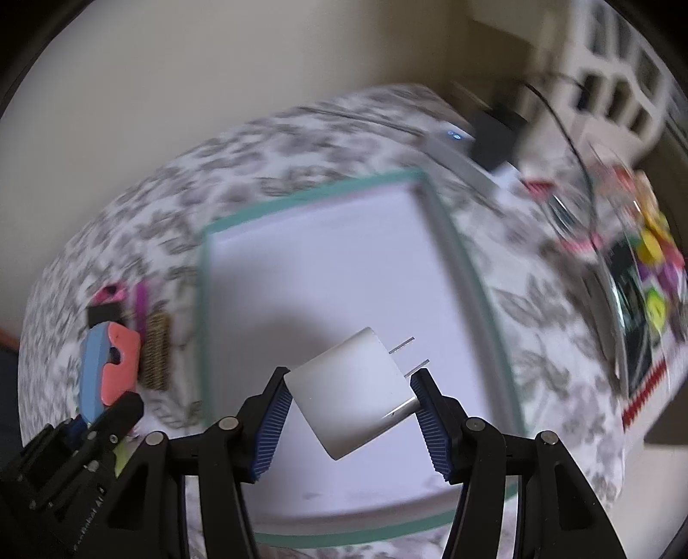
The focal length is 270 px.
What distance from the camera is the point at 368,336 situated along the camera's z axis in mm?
105

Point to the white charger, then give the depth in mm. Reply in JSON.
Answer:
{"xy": [356, 387], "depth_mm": 97}

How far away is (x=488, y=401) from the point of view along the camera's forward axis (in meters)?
0.175

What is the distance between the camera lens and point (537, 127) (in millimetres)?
192

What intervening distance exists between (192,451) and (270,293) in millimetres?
174

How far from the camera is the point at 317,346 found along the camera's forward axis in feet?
0.680

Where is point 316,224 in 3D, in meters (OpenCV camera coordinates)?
(-0.031, -0.077, 0.249)

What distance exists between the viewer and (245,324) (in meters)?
0.221

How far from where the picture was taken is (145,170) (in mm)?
350

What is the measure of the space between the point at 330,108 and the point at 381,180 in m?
0.224

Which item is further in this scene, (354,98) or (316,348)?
(354,98)

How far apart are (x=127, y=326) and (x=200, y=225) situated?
158mm

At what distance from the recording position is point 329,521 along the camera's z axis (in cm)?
15.5

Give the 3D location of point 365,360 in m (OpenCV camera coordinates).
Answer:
(0.007, 0.022, 0.101)

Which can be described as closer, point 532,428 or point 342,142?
point 532,428

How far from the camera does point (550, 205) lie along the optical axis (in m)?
0.235

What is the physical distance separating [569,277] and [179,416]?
1.351 ft

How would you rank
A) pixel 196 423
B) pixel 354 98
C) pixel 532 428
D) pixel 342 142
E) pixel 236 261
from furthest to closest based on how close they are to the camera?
pixel 354 98 → pixel 342 142 → pixel 236 261 → pixel 196 423 → pixel 532 428

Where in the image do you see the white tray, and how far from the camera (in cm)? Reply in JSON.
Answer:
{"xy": [327, 275], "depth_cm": 22.8}
